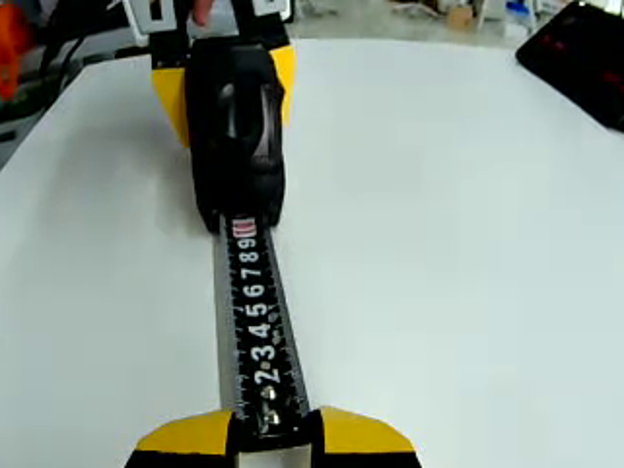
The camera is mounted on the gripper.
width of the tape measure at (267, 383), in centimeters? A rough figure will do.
Maybe 2 cm.
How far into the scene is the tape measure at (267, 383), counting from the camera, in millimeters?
I'd say 125 mm.
